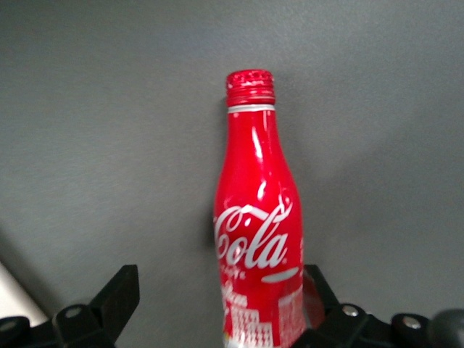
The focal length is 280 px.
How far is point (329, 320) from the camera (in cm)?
9.0
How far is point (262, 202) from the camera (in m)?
0.14
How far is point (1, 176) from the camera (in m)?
0.18
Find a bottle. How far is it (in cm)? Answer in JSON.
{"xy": [257, 217], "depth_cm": 13.6}
